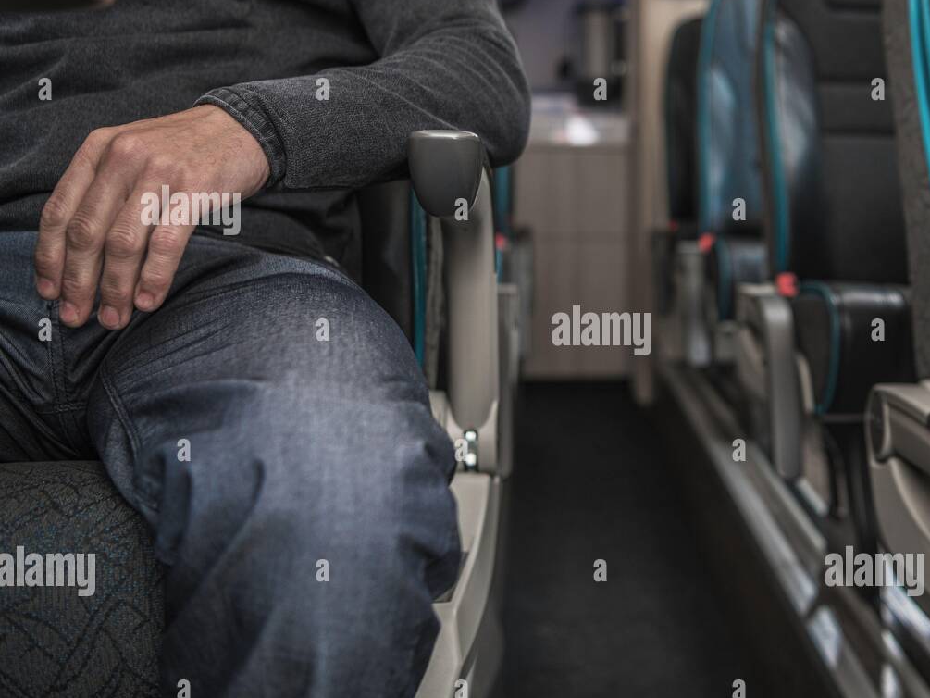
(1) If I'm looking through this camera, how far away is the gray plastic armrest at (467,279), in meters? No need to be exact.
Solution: 1.1 m
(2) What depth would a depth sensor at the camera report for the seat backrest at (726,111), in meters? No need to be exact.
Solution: 3.1 m
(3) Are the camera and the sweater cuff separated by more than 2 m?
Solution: nope
